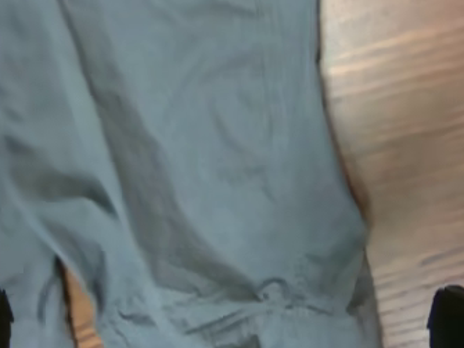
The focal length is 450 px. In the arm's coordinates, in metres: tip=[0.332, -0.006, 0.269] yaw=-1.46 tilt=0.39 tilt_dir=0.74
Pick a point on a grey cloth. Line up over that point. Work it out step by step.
Grey cloth: at (54, 43)
Spot straight below the gripper: (301, 150)
Offset right in the image ≈ -0.220 m
Offset up in the image ≈ 0.089 m
Image right, in the arm's axes = (cos(yaw), sin(yaw)) = (cos(-1.46), sin(-1.46)) = (0.111, -0.994)
Image up, in the arm's axes = (-sin(yaw), cos(yaw)) = (0.994, 0.111)
Move = offset right · image right + offset up · image up = -0.220 · (0.111, -0.994) + 0.089 · (0.994, 0.111) = (0.064, 0.229) m
Target = tip + move = (0.332, -0.006) + (0.064, 0.229) = (0.396, 0.223) m
Distance to move = √(0.064² + 0.229²) = 0.238 m
Lined up before moving (within 0.02 m)? 0.238 ≥ 0.02, so no
